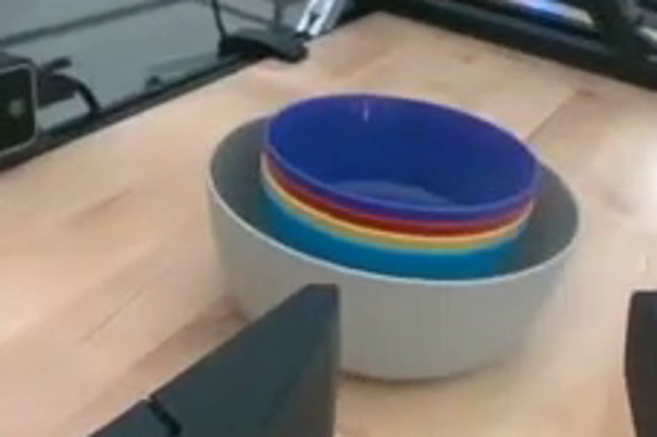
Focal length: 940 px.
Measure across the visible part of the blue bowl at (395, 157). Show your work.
Real size ≈ 11.4 cm
Edges: (268, 137), (537, 182)
Size in pixels = sqrt((537 - 268)^2 + (182 - 137)^2) = 273 px
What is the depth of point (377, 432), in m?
0.346
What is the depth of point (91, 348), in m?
0.362
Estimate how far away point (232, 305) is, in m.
0.401
